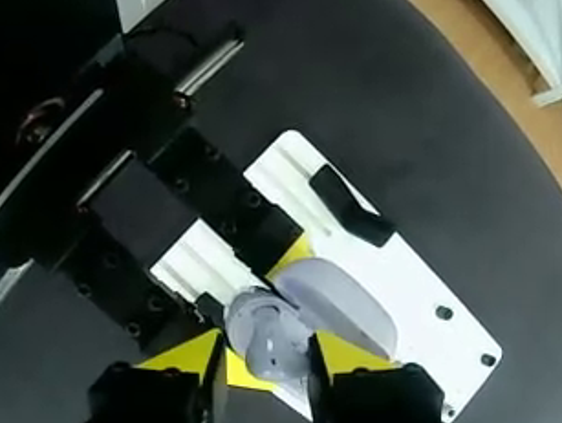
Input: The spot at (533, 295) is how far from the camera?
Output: 33.7 cm or so.
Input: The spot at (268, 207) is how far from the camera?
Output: 12.2 cm or so.
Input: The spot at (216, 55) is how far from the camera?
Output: 12.2 cm or so.
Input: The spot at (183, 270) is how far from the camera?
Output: 26.8 cm or so.
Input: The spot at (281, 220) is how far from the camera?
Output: 12.2 cm or so.
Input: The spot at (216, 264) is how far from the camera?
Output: 27.2 cm or so.
